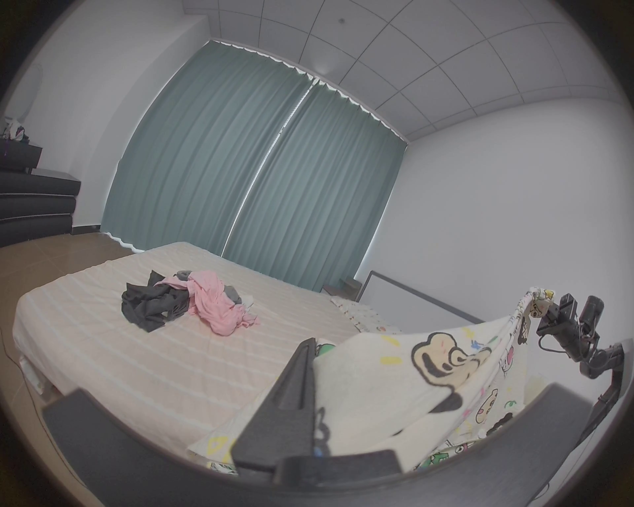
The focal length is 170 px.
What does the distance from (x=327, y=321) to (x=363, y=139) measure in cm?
221.7

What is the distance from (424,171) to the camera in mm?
1707

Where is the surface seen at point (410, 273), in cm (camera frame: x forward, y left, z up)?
(145.7, -88.1, -18.6)

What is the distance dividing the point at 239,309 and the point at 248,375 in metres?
0.291

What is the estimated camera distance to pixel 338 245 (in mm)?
2114

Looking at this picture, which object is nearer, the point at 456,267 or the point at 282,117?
the point at 456,267

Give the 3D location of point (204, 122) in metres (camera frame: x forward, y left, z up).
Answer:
(1.376, 1.219, 1.441)

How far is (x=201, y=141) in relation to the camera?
142.2cm

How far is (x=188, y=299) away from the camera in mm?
579

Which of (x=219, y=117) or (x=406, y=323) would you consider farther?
(x=219, y=117)

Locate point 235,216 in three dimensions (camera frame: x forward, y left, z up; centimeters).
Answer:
(168.3, 84.7, 38.8)

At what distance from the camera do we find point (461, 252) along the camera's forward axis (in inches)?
41.47

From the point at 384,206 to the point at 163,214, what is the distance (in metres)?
2.711

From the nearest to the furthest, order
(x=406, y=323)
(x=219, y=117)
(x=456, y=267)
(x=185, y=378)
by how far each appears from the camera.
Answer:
(x=185, y=378), (x=456, y=267), (x=406, y=323), (x=219, y=117)

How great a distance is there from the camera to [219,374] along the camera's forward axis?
38.8 cm

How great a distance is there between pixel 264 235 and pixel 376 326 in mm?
1407

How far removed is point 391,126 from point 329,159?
3.970 ft

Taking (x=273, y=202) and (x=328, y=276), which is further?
(x=328, y=276)

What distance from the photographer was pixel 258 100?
1493mm

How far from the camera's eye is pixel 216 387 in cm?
34.0

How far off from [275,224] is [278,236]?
13.4 centimetres

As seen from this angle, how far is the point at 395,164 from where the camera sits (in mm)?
2171

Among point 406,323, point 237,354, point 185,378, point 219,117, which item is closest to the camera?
point 185,378
